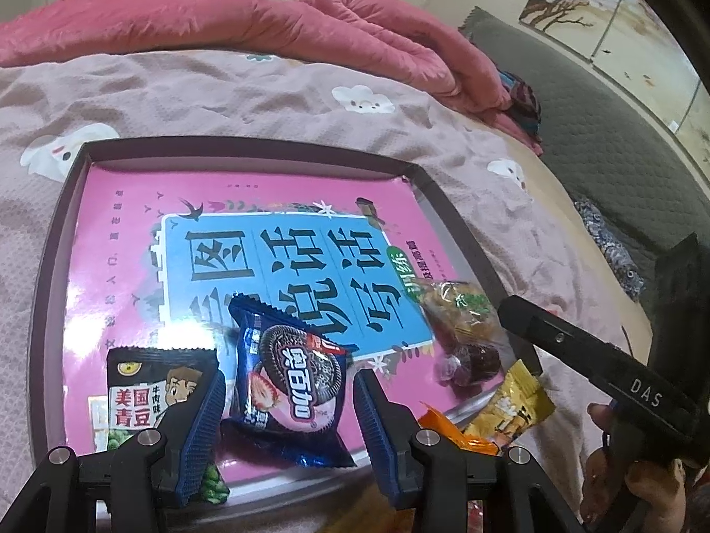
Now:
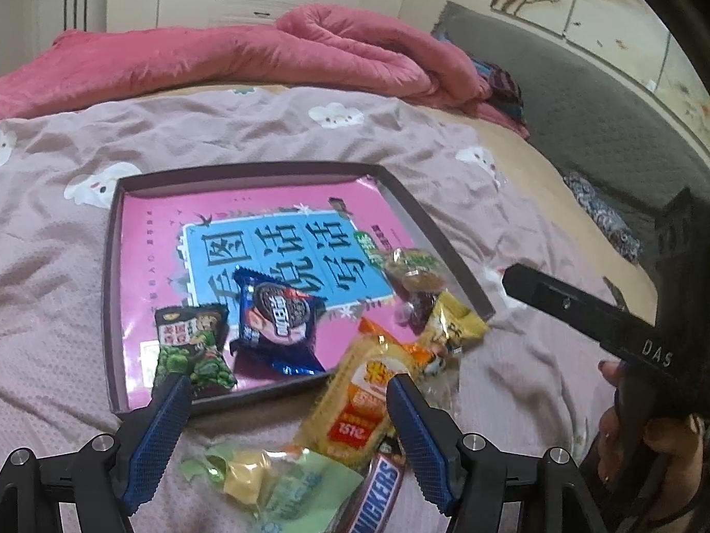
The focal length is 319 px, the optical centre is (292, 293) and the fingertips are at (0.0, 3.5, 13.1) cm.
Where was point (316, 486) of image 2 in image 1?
out of view
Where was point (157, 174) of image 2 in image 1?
[136, 141]
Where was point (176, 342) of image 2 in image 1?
[133, 424]
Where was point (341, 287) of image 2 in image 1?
[372, 326]
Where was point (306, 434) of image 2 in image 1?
out of view
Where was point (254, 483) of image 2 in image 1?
out of view
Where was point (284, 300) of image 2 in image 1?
[305, 355]
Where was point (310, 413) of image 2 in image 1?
[331, 523]
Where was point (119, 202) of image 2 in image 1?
[81, 174]
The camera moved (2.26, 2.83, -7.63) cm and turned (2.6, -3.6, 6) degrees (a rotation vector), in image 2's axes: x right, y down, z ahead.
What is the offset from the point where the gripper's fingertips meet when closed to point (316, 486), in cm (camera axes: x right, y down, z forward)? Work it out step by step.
In image 1: out of view, so can't triangulate
Depth by eye ≈ 15.6 cm
Right of the camera ≈ 1.4 cm
Down from the camera ≈ 10.9 cm
Offset = (right, down, depth) − fingertips = (1.4, 10.9, 15.6) − (0.0, 3.5, 13.1) = (1.4, 7.4, 2.5) cm
Between the fingers? no
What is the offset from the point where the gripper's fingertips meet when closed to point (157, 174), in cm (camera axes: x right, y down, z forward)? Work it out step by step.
In image 1: (136, 141)
Lens distortion: too large to triangulate
Depth by eye ≈ 27.4 cm
Right of the camera ≈ -13.1 cm
Down from the camera ≈ -11.5 cm
Offset = (right, down, depth) − fingertips = (-13.1, -11.5, 27.4) − (0.0, 3.5, 13.1) = (-13.1, -15.0, 14.3) cm
Between the fingers? no
